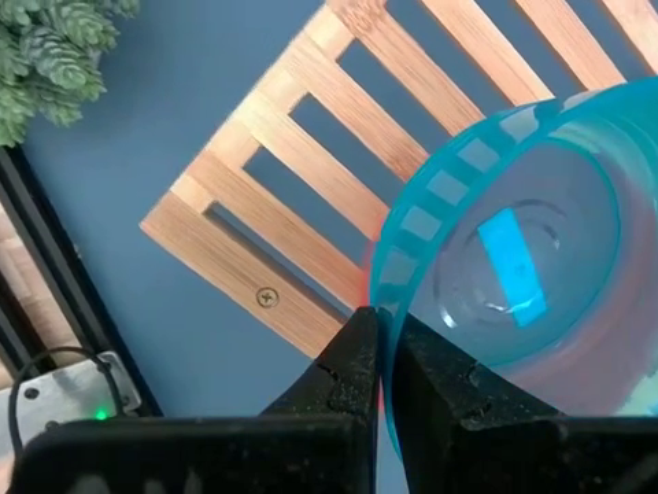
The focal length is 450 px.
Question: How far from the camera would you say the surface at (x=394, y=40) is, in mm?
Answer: approx. 166 millimeters

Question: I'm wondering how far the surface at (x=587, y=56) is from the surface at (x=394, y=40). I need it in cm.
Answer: approx. 8.2 centimeters

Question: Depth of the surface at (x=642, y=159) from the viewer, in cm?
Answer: approx. 12.5 centimeters

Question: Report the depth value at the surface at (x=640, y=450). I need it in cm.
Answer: approx. 3.5 centimeters

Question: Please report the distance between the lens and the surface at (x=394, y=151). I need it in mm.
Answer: approx. 176 millimeters

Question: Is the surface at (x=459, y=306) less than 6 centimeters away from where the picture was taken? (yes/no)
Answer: no

